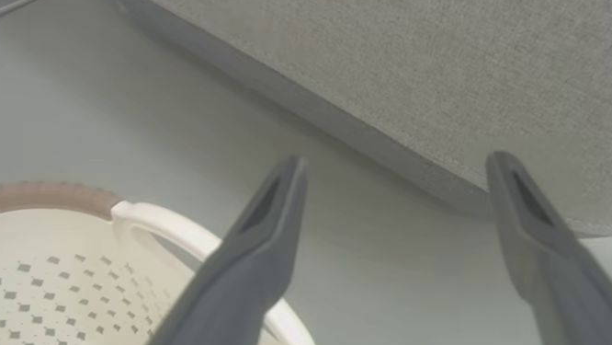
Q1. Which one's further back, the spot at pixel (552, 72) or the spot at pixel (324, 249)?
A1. the spot at pixel (324, 249)

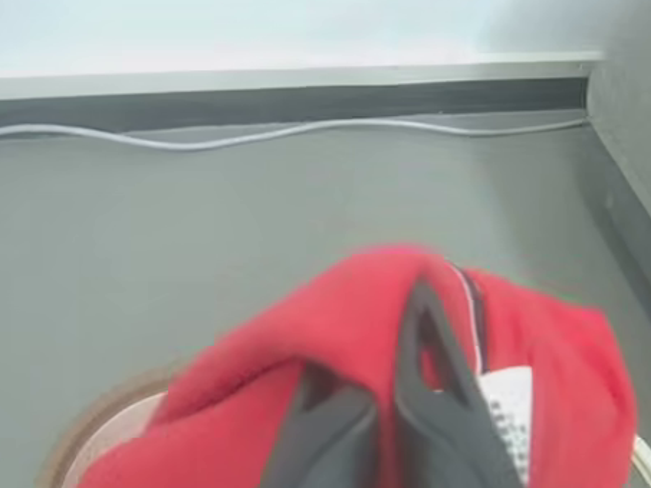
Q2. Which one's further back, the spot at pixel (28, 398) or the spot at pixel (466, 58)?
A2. the spot at pixel (466, 58)

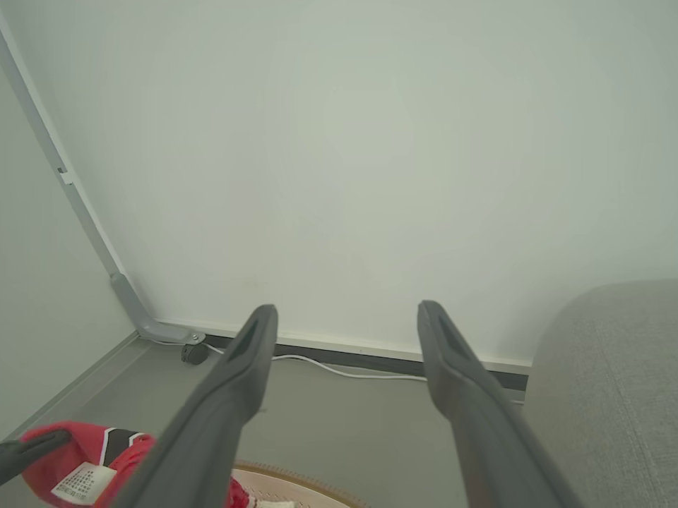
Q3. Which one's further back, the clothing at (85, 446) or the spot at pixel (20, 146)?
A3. the spot at pixel (20, 146)

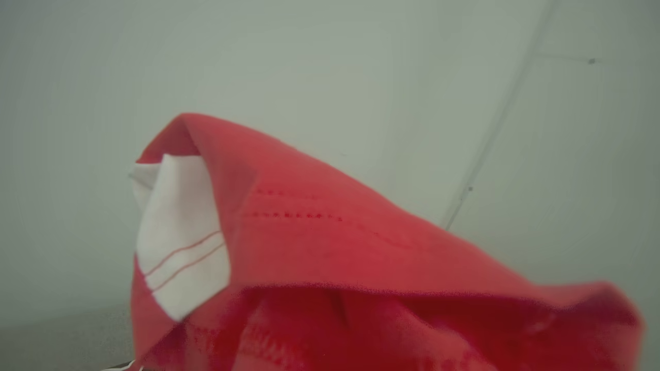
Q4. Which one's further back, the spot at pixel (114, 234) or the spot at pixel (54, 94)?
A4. the spot at pixel (114, 234)

